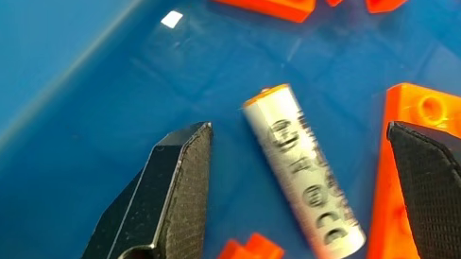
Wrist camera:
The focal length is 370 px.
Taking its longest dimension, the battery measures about 51 mm.
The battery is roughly 15 mm across.
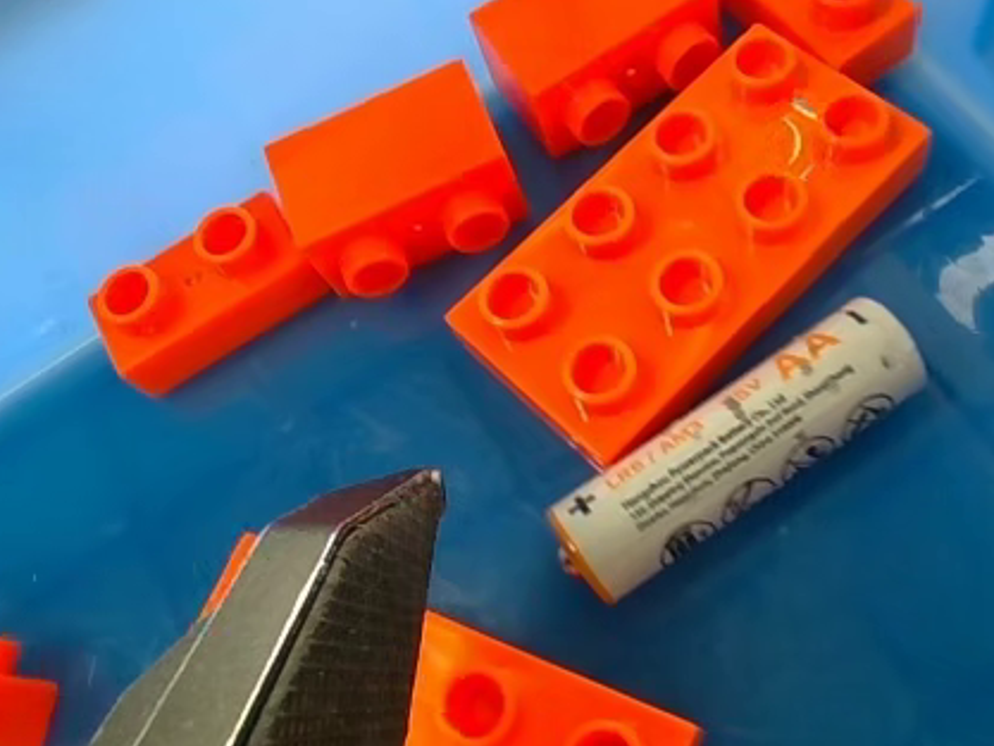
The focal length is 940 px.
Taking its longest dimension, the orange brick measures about 62 mm.
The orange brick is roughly 32 mm across.
